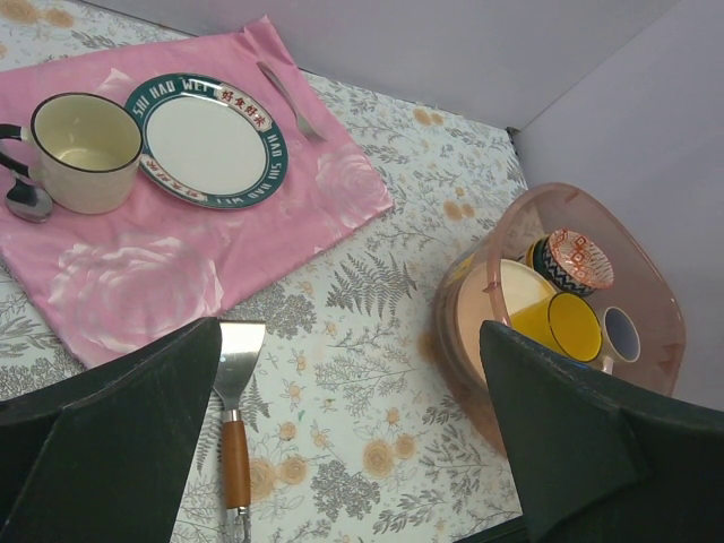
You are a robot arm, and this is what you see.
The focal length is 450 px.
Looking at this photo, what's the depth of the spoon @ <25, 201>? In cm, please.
I'd estimate 41.8 cm.
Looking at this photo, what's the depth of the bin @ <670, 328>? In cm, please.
I'd estimate 67.7 cm.
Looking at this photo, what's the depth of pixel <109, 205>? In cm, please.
I'd estimate 45.2 cm.
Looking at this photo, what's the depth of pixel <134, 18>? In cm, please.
I'd estimate 59.5 cm.
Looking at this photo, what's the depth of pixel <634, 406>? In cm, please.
I'd estimate 7.6 cm.
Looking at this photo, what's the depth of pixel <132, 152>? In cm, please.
I'd estimate 43.7 cm.
